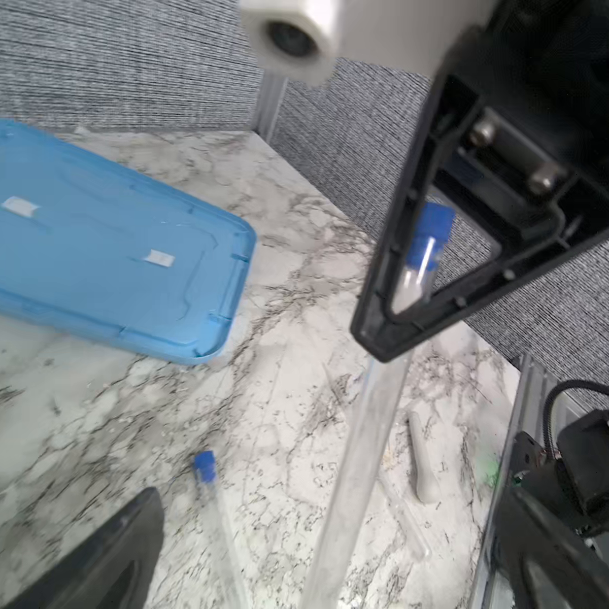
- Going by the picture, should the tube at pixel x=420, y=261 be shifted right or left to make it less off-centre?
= left
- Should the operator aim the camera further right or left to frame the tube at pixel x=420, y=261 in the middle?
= right
